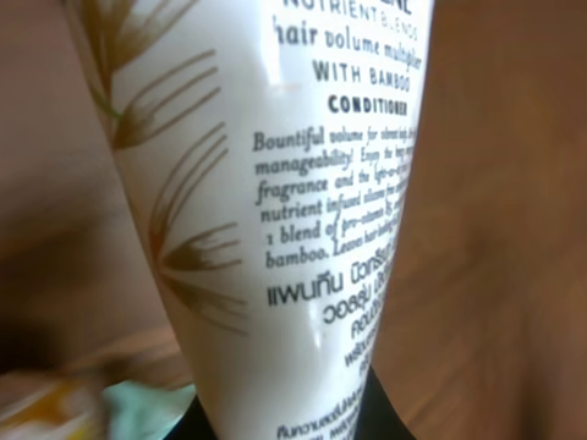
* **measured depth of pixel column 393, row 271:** 14.4in.
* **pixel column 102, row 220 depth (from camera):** 9.7in.
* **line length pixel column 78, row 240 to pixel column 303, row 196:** 8.8in.
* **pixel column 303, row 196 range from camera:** 2.4in.
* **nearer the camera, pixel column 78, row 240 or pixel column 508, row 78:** Pixel column 78, row 240.
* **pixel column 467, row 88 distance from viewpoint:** 18.1in.
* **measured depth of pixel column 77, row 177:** 9.6in.
